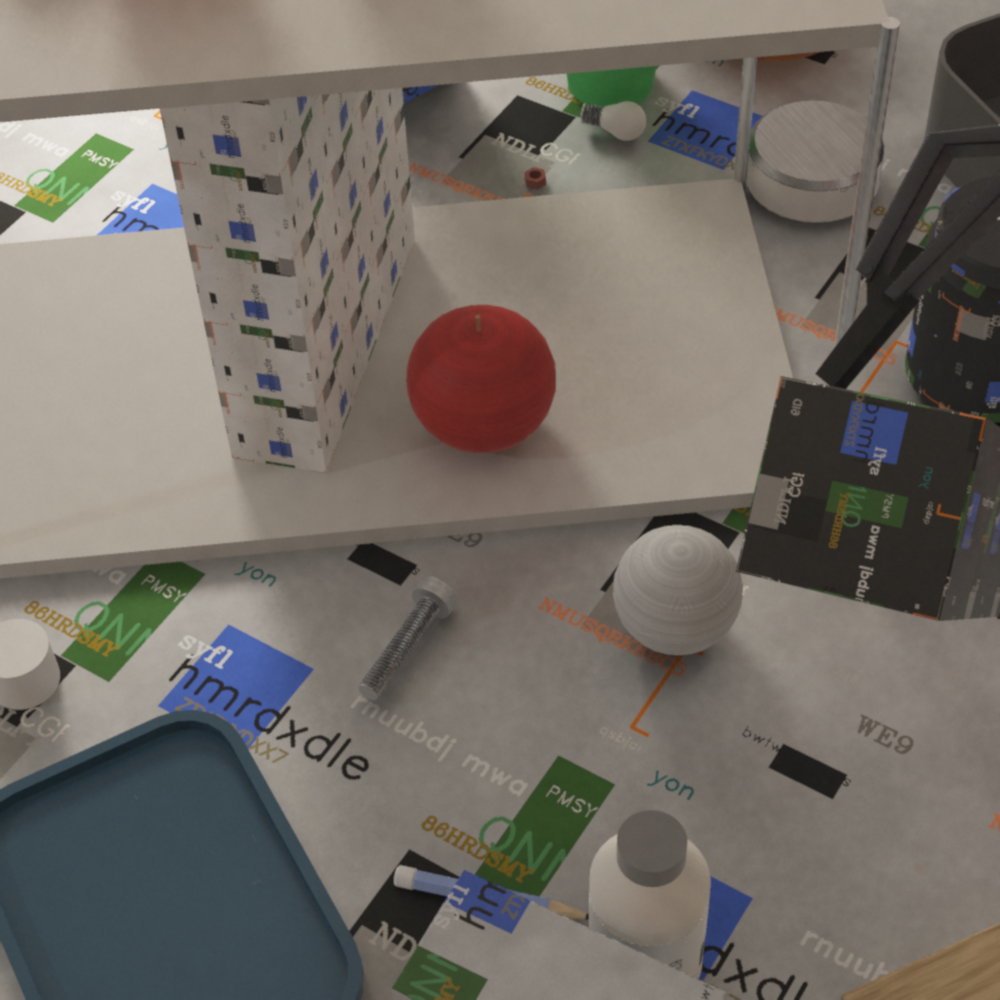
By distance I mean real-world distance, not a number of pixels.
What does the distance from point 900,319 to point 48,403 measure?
1.793ft

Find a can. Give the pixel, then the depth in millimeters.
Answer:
[808,161], 1221 millimeters

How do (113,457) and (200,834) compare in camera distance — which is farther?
(113,457)

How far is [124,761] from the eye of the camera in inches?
39.17

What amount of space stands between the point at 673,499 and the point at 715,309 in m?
0.15

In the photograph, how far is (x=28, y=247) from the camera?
122.6 centimetres

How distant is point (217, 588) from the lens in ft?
3.50

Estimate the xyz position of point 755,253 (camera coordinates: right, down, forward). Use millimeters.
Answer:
(156, -151, 1203)

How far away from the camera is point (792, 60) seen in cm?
133.9

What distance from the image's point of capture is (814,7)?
85.3cm

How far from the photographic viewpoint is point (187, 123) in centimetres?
92.0

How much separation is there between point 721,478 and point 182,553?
299 millimetres

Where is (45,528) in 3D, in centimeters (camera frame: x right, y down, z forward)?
(-25.0, 1.6, 108.2)

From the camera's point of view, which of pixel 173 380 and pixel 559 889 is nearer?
pixel 559 889

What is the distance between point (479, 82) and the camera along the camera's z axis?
133.5 centimetres

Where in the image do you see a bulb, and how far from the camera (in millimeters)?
(616, 119), 1275 millimeters

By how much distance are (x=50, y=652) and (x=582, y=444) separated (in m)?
0.31

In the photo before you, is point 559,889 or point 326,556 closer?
point 559,889

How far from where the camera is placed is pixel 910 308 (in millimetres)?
797
